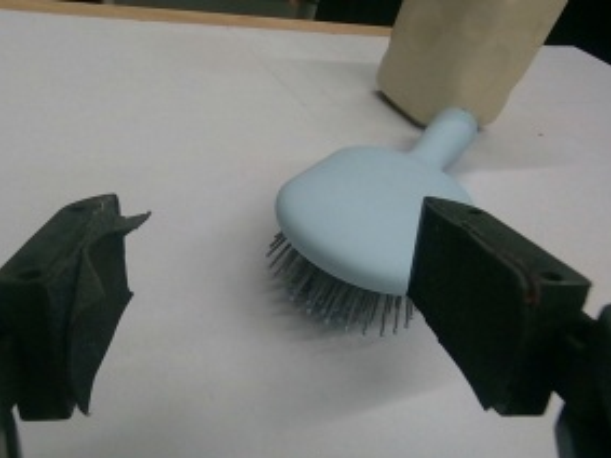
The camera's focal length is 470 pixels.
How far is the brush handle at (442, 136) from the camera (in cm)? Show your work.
Actual size ~ 2.4 cm
Opposite edges: (428, 125), (460, 151)
Size in the image = sqrt((460 - 428)**2 + (151 - 125)**2) = 41 px
Depth = focal length * actual size / size in the image = 470 * 2.4 / 41 = 27.5 cm
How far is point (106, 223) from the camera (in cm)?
9.8
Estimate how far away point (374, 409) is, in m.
0.17
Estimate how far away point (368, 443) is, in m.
0.15
